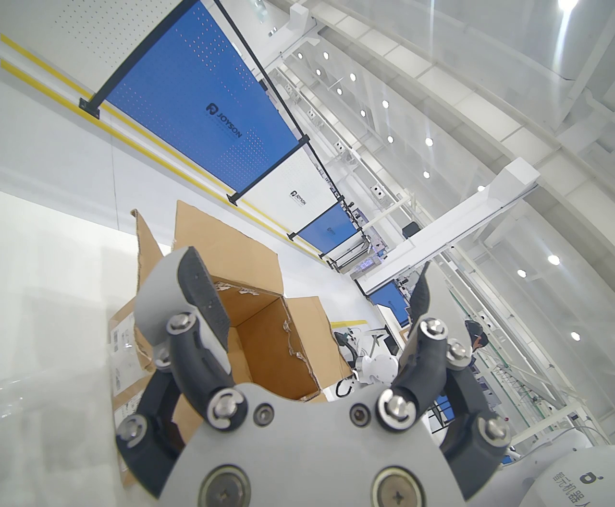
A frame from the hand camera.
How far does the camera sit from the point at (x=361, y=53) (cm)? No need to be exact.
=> about 803 cm
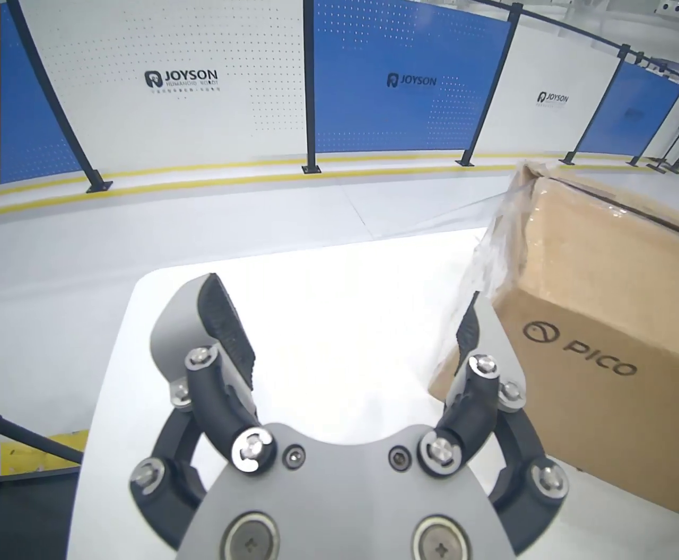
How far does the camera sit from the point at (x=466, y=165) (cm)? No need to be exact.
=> about 233 cm
